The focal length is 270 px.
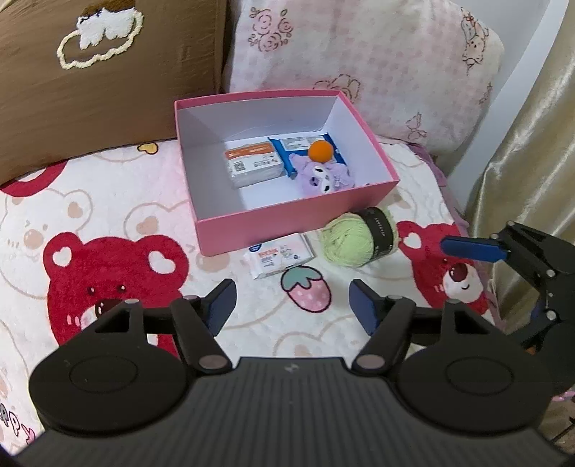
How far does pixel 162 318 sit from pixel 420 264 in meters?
0.445

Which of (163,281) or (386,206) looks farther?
(386,206)

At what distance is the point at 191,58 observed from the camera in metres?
0.318

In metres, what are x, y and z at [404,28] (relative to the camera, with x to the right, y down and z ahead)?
(0.199, -0.355, 0.343)

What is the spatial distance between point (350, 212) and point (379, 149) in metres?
0.109

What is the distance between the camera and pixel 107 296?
295mm

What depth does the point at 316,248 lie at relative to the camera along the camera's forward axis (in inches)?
16.06

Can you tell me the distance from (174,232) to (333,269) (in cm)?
24.1

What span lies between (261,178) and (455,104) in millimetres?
479

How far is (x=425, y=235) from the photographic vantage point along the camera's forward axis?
464mm

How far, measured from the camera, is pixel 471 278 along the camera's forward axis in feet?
1.440

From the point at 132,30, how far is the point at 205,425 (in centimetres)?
42.6

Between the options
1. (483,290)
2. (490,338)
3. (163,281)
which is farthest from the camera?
(483,290)

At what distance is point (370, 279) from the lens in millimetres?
403

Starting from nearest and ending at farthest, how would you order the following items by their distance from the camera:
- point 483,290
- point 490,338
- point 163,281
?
point 490,338
point 163,281
point 483,290

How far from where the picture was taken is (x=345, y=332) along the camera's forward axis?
0.355 meters

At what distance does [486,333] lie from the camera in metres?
0.065

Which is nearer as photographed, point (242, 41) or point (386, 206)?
point (242, 41)

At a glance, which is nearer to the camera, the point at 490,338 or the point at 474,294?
the point at 490,338

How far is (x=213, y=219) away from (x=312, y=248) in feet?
0.590

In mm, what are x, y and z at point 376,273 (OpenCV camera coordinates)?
(137, 70, 410)

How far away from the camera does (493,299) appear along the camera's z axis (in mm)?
430

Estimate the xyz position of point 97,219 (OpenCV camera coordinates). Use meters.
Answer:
(-0.296, -0.016, 0.334)
